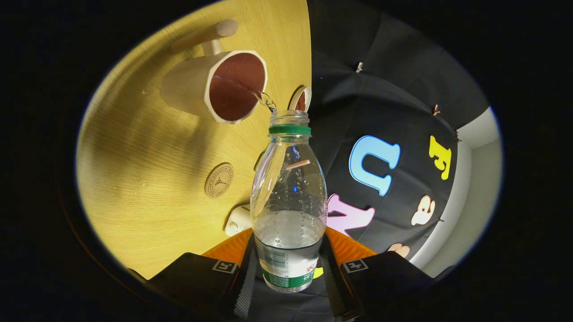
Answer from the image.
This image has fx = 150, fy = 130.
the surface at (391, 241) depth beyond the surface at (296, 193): 516 mm
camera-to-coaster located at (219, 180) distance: 290 mm
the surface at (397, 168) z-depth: 675 mm
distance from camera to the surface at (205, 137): 222 mm
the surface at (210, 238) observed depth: 311 mm
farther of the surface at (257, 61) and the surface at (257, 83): the surface at (257, 83)
